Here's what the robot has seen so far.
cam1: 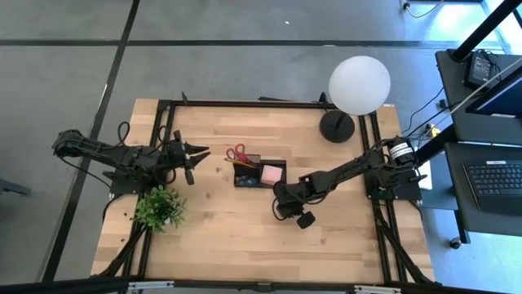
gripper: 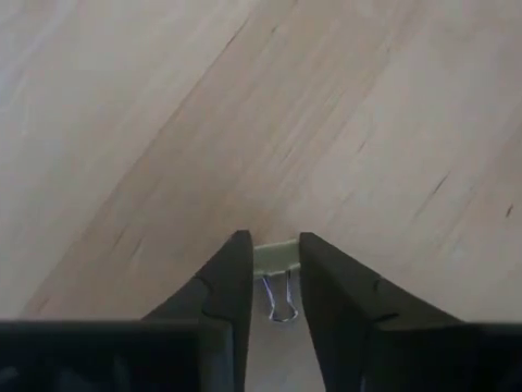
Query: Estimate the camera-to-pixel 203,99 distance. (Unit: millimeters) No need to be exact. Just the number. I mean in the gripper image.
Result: 99
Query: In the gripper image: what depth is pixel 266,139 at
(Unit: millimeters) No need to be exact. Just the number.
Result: 101
